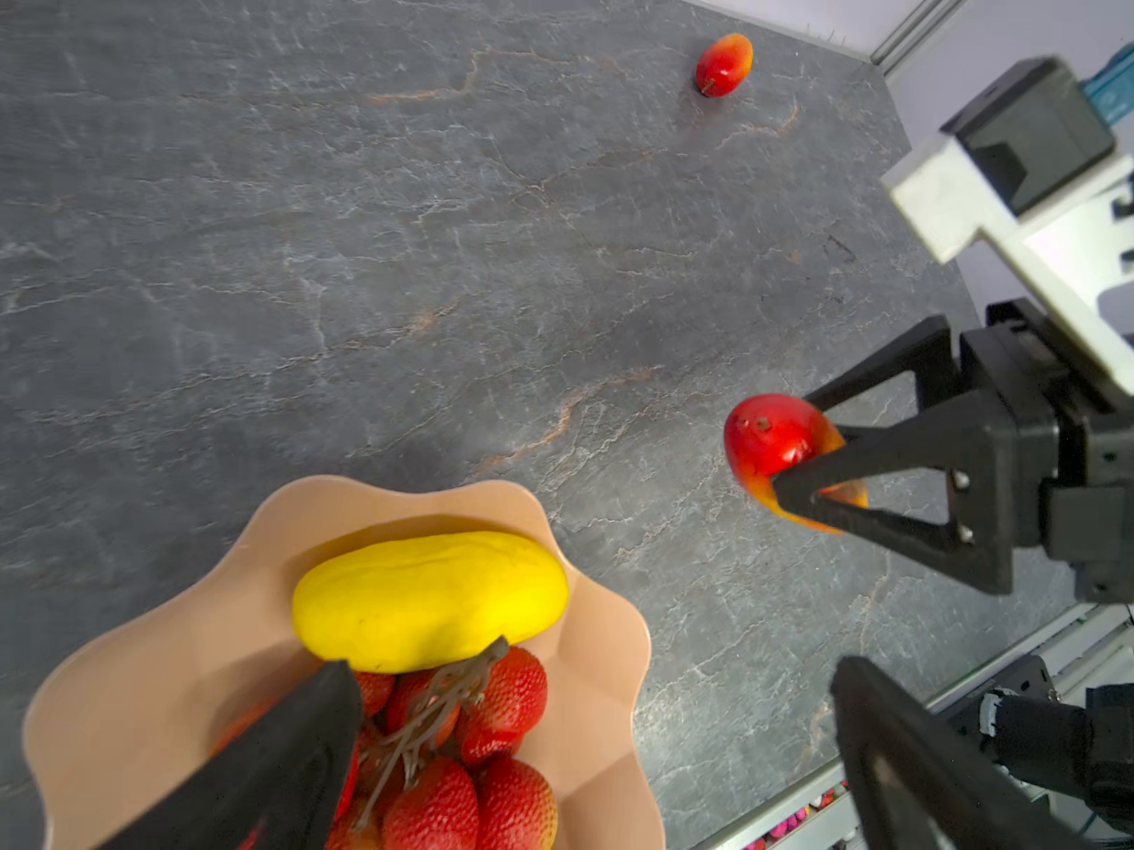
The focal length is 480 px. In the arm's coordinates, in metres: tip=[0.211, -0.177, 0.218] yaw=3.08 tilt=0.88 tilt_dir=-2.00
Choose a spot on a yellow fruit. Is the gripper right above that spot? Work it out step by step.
Yellow fruit: pixel (403, 606)
Going straight down, the gripper lands at: (455, 643)
Offset right in the image ≈ -0.023 m
Offset up in the image ≈ 0.015 m
Image right, in the arm's axes = (cos(yaw), sin(yaw)) = (cos(3.08), sin(3.08)) = (-0.998, 0.062)
Image up, in the arm's axes = (-sin(yaw), cos(yaw)) = (-0.062, -0.998)
Move = offset right × image right + offset up × image up = -0.023 × (-0.998, 0.062) + 0.015 × (-0.062, -0.998) = (0.022, -0.016) m
New position = tip + move = (0.211, -0.177) + (0.022, -0.016) = (0.233, -0.193) m
Length of the move = √(0.022² + (-0.016)²) = 0.027 m
Lined up (within 0.02 m)? 0.027 ≥ 0.02, so no
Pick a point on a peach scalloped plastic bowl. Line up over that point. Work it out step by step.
Peach scalloped plastic bowl: pixel (134, 706)
Going straight down, the gripper lands at: (455, 643)
Offset right in the image ≈ -0.116 m
Offset up in the image ≈ -0.019 m
Image right, in the arm's axes = (cos(yaw), sin(yaw)) = (cos(3.08), sin(3.08)) = (-0.998, 0.062)
Image up, in the arm's axes = (-sin(yaw), cos(yaw)) = (-0.062, -0.998)
Move = offset right × image right + offset up × image up = -0.116 × (-0.998, 0.062) + (-0.019) × (-0.062, -0.998) = (0.117, 0.012) m
New position = tip + move = (0.211, -0.177) + (0.117, 0.012) = (0.328, -0.165) m
Length of the move = √(0.117² + 0.012²) = 0.118 m
Already lined up (within 0.02 m)? 0.118 ≥ 0.02, so no
